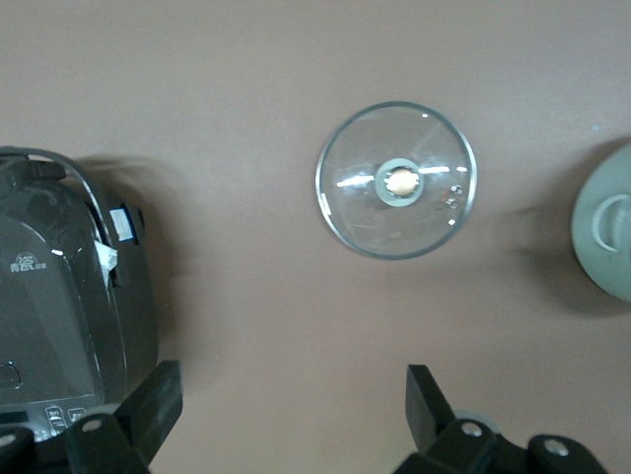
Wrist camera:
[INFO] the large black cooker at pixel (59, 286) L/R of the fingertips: left
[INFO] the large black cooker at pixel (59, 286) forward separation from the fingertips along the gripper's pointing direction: 0.271 m
